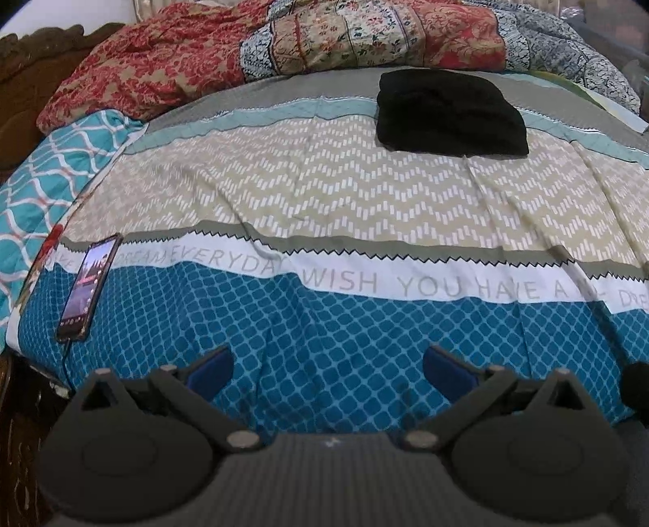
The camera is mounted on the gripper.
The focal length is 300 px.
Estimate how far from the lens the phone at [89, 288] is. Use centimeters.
27.9 cm

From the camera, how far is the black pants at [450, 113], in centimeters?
31.3 cm

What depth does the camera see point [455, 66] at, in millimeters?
536 mm

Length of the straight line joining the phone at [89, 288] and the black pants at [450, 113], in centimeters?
49.2 cm

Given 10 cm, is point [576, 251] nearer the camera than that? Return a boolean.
false

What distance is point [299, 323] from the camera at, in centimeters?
21.8 cm

